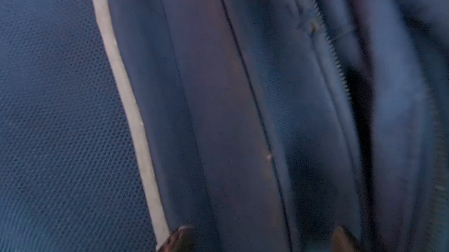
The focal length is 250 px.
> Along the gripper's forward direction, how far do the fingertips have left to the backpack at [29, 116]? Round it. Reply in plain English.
In the pointing direction, the distance still to close between the jaws and the backpack at [29, 116] is 4 cm.
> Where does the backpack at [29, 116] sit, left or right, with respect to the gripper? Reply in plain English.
Horizontally, the backpack at [29, 116] is offset from the gripper to the left.
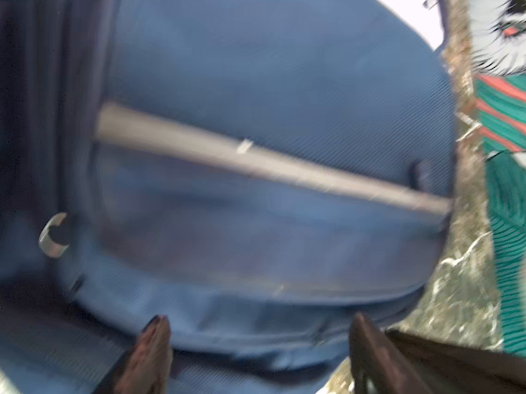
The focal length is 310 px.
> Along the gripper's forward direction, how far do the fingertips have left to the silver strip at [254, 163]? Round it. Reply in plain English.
In the pointing direction, the distance still to close between the jaws and the silver strip at [254, 163] is 6 cm.
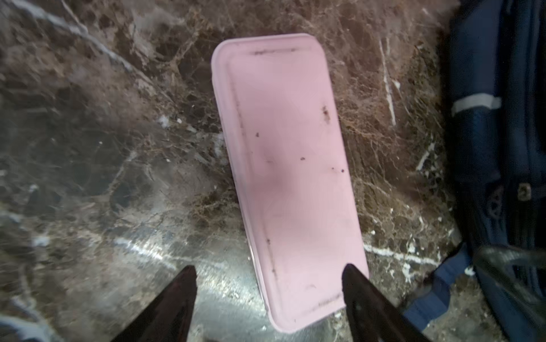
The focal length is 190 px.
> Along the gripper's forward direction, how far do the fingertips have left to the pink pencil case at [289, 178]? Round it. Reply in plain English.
In the pointing direction, the distance still to close between the jaws and the pink pencil case at [289, 178] is 6 cm.
